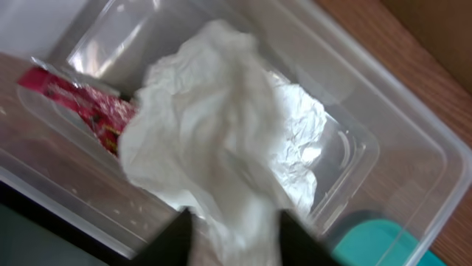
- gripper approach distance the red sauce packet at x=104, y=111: 12.5 cm
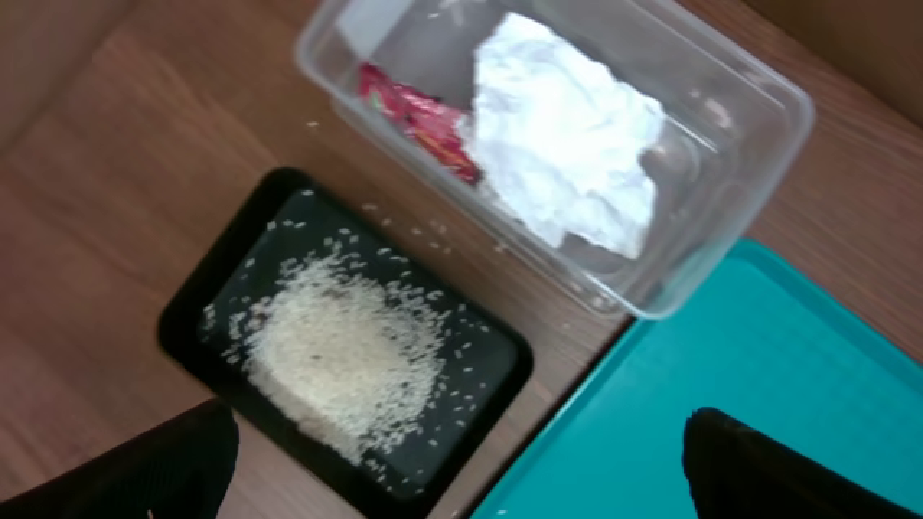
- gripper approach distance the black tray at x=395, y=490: 20.1 cm
